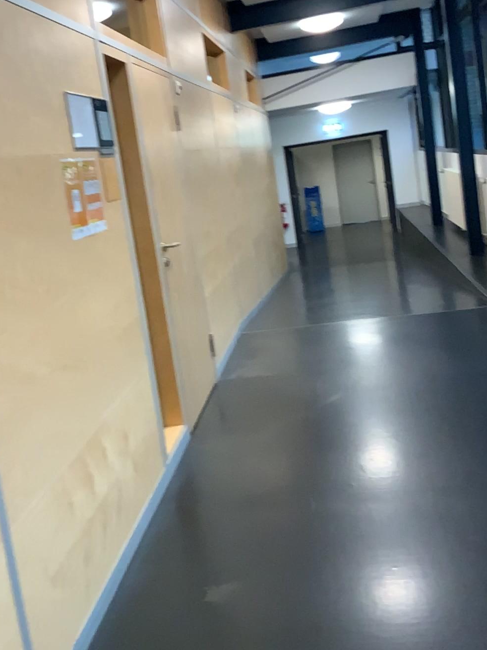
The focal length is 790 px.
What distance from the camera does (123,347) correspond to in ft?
11.4

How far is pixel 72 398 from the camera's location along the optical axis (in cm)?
273

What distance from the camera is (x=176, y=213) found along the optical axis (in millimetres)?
4784

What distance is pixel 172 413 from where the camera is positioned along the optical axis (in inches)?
171

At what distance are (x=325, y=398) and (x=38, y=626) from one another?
2.54m

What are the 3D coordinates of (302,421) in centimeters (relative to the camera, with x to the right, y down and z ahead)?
(31, 51, 426)

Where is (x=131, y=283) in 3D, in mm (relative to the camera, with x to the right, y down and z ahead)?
(-532, -195, 3733)

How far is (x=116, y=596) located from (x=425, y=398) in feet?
6.99

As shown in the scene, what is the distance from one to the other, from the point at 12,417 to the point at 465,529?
1655 mm

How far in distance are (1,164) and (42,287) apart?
1.43 ft

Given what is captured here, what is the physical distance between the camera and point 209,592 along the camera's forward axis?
2728mm

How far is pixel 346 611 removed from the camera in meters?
2.52

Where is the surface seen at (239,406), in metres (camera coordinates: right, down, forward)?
(-0.03, 0.47, 4.66)

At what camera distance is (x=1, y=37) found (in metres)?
2.42

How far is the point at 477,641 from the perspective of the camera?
231 centimetres

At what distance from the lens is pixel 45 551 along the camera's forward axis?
2378 millimetres

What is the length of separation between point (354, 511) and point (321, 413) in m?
1.18
